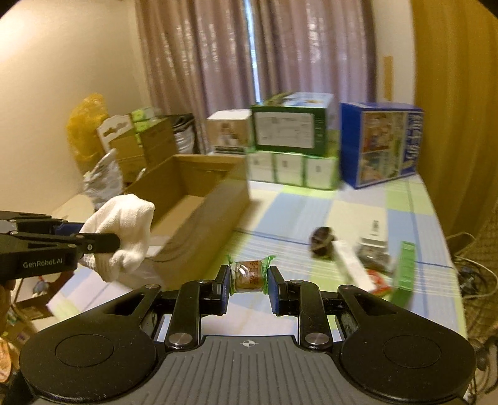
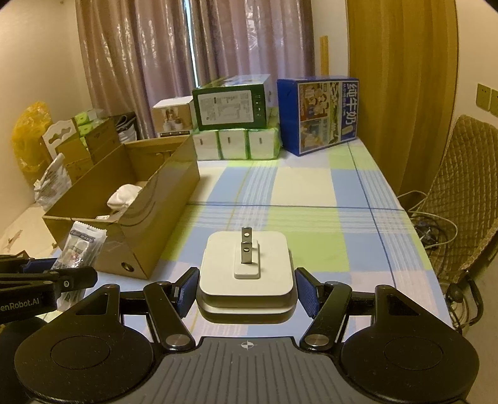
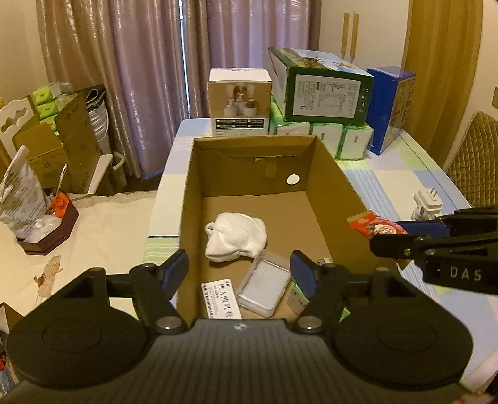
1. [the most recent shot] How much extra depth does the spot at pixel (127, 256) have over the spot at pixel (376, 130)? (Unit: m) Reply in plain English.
The spot at pixel (127, 256) is farther by 0.09 metres.
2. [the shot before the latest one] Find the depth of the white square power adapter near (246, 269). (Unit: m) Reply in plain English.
Roughly 0.12 metres from the viewpoint.
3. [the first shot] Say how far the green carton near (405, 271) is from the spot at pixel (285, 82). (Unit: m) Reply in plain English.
Looks like 1.47 metres.
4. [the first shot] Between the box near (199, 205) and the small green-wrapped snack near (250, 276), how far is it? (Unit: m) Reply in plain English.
roughly 0.26 metres
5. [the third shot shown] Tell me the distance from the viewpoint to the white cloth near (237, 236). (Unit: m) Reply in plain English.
I'd estimate 0.34 metres.
